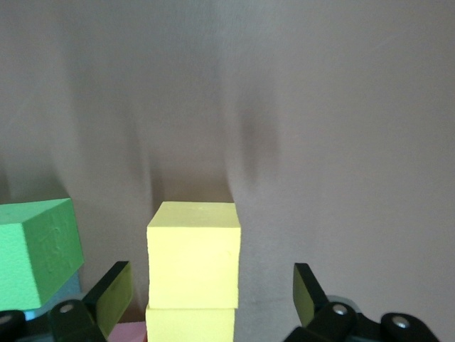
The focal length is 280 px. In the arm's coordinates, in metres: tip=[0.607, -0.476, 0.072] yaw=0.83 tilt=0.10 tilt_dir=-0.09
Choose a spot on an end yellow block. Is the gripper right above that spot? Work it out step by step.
End yellow block: at (193, 263)
Where the gripper would land: (212, 277)
Gap right in the image ~ -0.010 m
Gap up in the image ~ 0.010 m
Image right, in the arm's axes = (cos(yaw), sin(yaw)) = (cos(0.83), sin(0.83)) = (0.675, 0.738)
Image up, in the arm's axes = (-sin(yaw), cos(yaw)) = (-0.738, 0.675)
Move = gap right * image right + gap up * image up = -0.010 * (0.675, 0.738) + 0.010 * (-0.738, 0.675) = (-0.014, -0.001) m
Target = tip + move = (0.607, -0.476) + (-0.014, -0.001) = (0.593, -0.477) m
Length of the move = sqrt((-0.014)**2 + (-0.001)**2) = 0.014 m
Lined up (within 0.02 m)? 0.014 < 0.02, so yes
